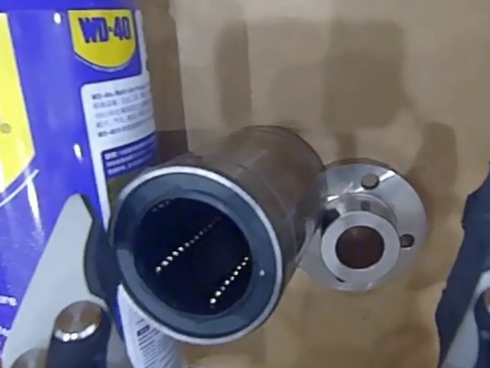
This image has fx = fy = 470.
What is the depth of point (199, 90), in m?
0.177
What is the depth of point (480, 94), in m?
0.176
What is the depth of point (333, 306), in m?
0.208
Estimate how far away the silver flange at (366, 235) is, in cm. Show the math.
True size ≈ 5.1 cm
Edge pixels: (353, 291), (383, 165)
Size in the image = sqrt((383 - 353)^2 + (291 - 165)^2) = 130 px
Distance from the camera = focal length * true size / size in the image = 470 * 5.1 / 130 = 18.4 cm
